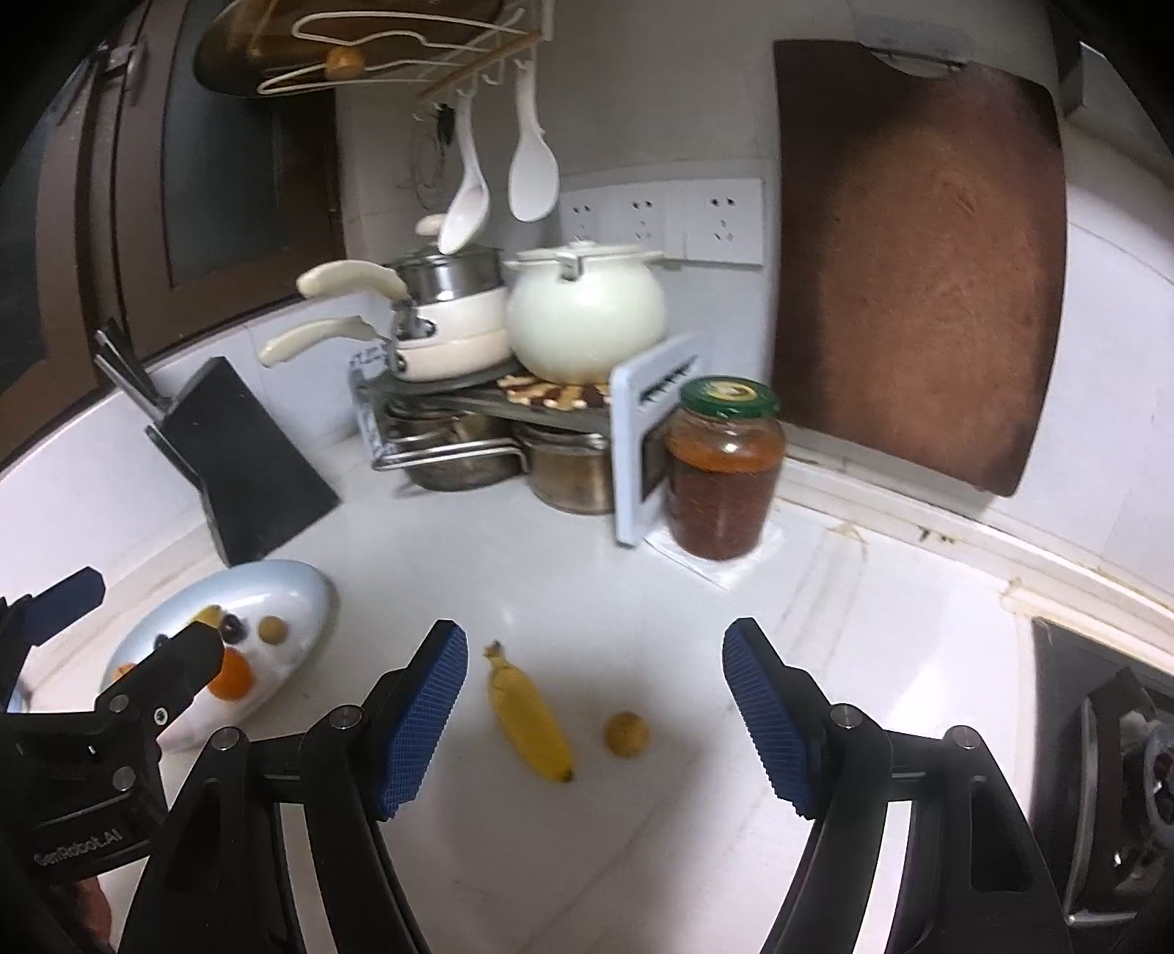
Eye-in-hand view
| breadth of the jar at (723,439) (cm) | 9 |
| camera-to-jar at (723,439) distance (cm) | 33 |
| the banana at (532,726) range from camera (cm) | 24 |
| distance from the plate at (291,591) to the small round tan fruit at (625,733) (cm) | 34 |
